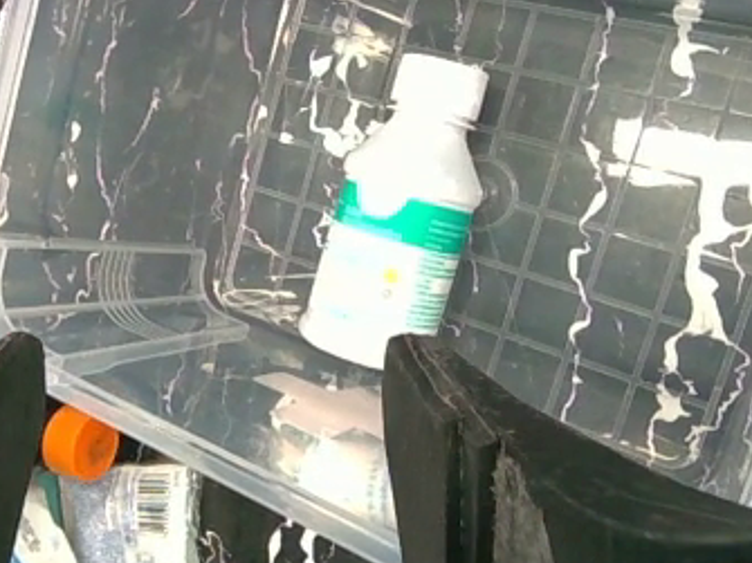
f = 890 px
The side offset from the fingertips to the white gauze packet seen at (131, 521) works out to 4.4 cm left.
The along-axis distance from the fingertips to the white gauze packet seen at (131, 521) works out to 6.4 cm.
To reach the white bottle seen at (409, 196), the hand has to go right.
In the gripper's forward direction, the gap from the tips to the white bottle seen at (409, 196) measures 10.7 cm.
